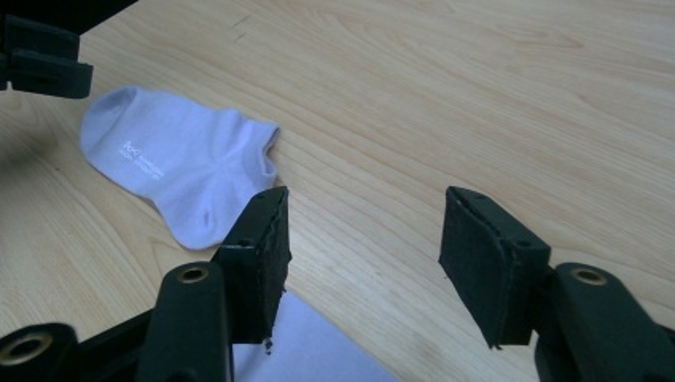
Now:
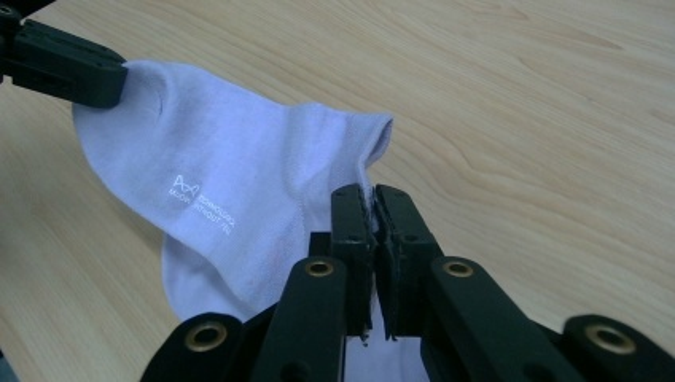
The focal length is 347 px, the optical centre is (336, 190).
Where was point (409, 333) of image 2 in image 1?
on the gripper
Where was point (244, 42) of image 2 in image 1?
[252, 87]
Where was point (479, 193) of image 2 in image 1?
hidden
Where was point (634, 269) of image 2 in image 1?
out of view
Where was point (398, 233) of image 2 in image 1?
on the gripper
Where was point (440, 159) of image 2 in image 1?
hidden
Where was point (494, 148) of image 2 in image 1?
[565, 215]
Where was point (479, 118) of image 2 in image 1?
[541, 174]
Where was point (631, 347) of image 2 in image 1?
on the gripper
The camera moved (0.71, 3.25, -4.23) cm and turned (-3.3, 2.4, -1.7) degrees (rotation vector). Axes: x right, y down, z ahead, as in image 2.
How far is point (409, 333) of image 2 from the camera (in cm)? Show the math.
Same point in image 1: it moves with the camera, so can't triangulate
Depth by eye ≈ 7.7 cm
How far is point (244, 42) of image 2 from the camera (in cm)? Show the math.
Same point in image 1: (252, 87)
Lens distortion: small
With the camera's turn undone = (252, 87) rotated by (3.3, -2.4, 1.7) degrees = (238, 61)
Shift in y = 61 − 42 = 19 px
Pixels from centre = 61 − 190 = -129 px
Depth = (focal length × move down − pixels from centre × move ahead) / shift = (347 × 3.25 − (-129) × (-4.23)) / 19 = (1127.75 − 545.67) / 19 = 582.08 / 19 = 30.6 cm
